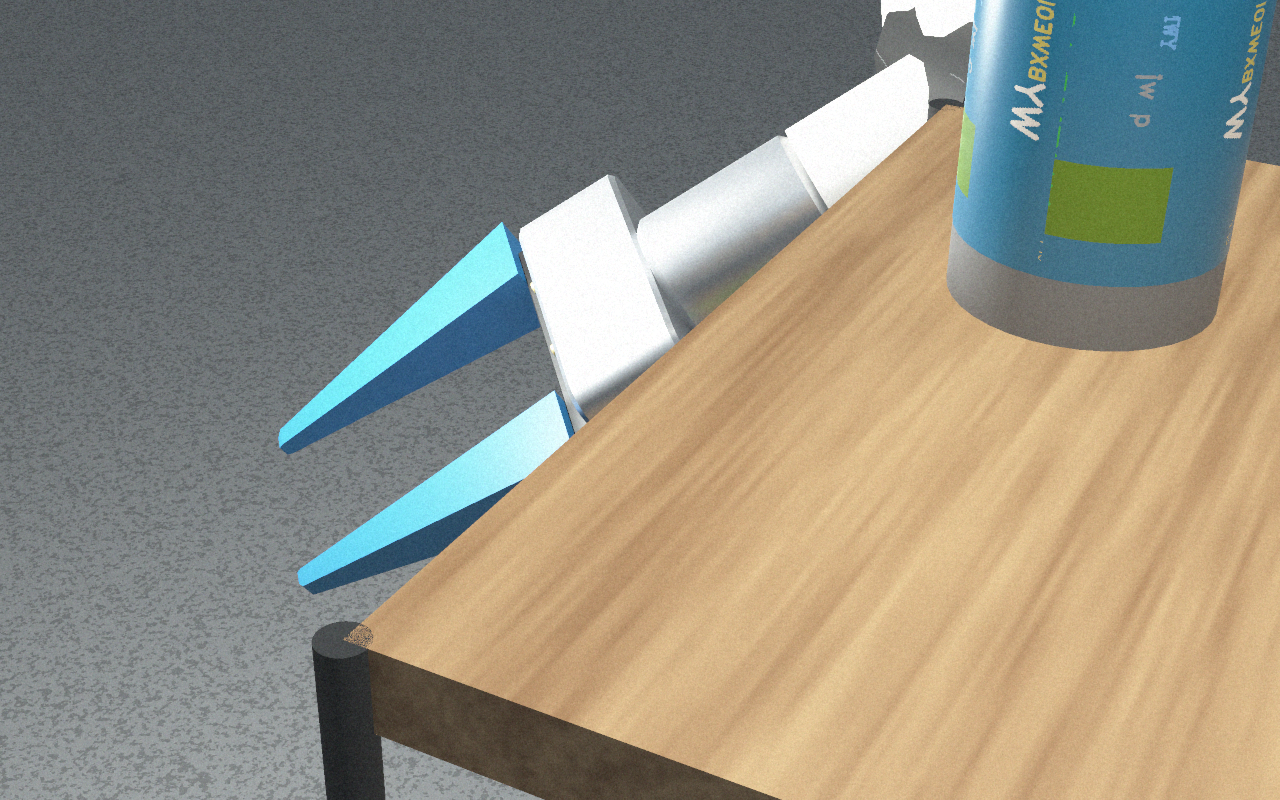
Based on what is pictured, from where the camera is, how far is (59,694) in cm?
101.2

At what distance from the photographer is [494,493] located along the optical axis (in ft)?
1.940

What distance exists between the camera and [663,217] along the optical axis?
60.8 cm

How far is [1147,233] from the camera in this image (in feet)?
1.188

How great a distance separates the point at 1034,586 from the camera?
301 millimetres

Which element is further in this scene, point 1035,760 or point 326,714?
point 326,714

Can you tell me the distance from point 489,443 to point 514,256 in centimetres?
8.4

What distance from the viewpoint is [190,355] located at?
53.76 inches

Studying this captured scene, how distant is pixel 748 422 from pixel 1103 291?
82 millimetres

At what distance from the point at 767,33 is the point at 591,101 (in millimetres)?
305

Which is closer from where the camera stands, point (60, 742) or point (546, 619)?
point (546, 619)

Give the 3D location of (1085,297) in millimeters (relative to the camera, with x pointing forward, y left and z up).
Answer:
(370, -92, 21)

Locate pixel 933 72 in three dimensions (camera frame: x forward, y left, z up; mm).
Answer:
(579, -95, 106)

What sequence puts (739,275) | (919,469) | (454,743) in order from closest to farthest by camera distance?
(454,743) < (919,469) < (739,275)

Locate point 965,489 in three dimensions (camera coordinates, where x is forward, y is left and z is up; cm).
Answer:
(32.8, -5.9, -1.6)

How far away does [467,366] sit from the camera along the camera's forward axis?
1.356 m

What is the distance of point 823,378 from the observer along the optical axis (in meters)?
0.364

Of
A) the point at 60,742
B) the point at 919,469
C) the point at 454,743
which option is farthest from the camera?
the point at 60,742

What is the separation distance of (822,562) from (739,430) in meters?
0.046

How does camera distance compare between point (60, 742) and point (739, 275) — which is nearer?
point (739, 275)

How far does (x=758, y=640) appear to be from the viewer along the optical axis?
287 mm

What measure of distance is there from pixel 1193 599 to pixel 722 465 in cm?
8.7

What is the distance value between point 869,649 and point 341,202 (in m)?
1.390
